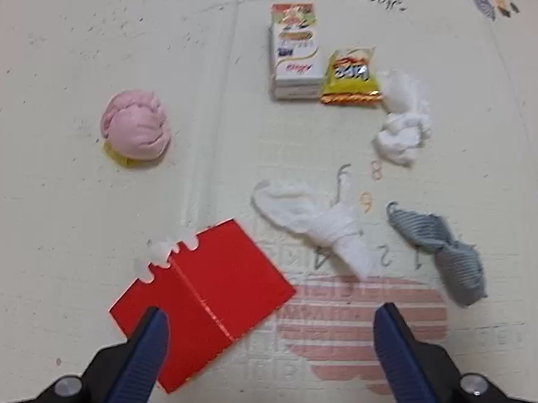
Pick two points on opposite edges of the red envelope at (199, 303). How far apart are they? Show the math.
Real size ≈ 7.6 cm
Opposite edges: (168, 264), (232, 343)
Apparent size = √((232 − 168)² + (343 − 264)²) = 102 px
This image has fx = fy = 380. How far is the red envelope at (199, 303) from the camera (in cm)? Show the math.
Depth = focal length × real size ÷ apparent size = 380 × 7.6 ÷ 102 = 28.3 cm
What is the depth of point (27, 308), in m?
0.296
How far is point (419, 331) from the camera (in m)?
0.317
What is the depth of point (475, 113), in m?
0.406
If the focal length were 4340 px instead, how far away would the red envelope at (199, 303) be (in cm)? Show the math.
Depth = focal length × real size ÷ apparent size = 4340 × 7.6 ÷ 102 = 323.4 cm
